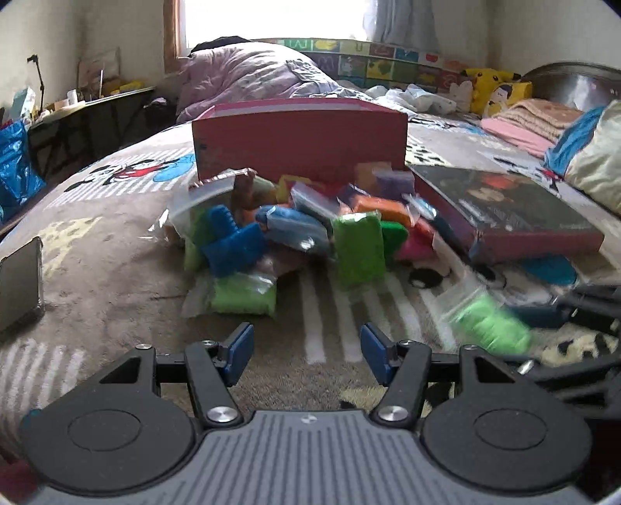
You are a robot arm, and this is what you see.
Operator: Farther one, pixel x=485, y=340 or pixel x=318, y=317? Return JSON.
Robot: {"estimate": "pixel x=318, y=317"}
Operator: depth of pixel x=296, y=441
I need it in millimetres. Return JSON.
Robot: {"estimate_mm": 52}
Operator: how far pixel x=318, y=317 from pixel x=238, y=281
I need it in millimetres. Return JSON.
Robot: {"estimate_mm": 60}
